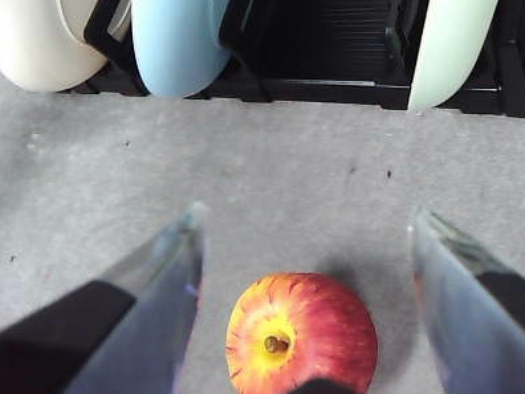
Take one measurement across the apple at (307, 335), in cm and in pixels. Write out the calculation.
True size: about 7.2 cm
Edges: (225, 355), (371, 321)
Apparent size = sqrt((371 - 225)^2 + (355 - 321)^2) = 150 px
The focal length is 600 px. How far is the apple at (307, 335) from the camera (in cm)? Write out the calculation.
Depth = focal length * true size / apparent size = 600 * 7.2 / 150 = 28.8 cm
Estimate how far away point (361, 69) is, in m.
0.400
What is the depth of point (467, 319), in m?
0.101
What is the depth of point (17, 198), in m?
0.486
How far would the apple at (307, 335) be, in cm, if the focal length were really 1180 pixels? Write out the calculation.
Depth = focal length * true size / apparent size = 1180 * 7.2 / 150 = 56.6 cm
